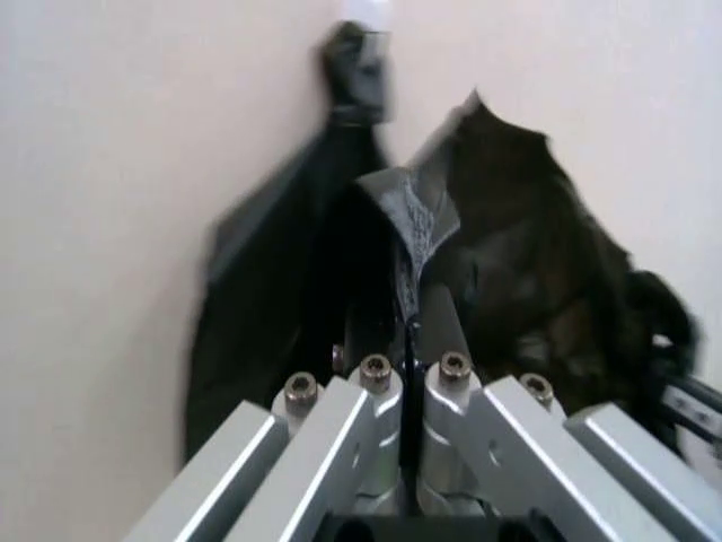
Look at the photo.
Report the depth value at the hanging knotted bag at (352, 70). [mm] 335 millimeters
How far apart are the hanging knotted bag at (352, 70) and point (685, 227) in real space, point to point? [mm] 741 millimeters
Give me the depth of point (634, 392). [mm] 230 millimeters
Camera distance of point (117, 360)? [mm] 348 millimeters
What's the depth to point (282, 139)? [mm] 345 millimeters
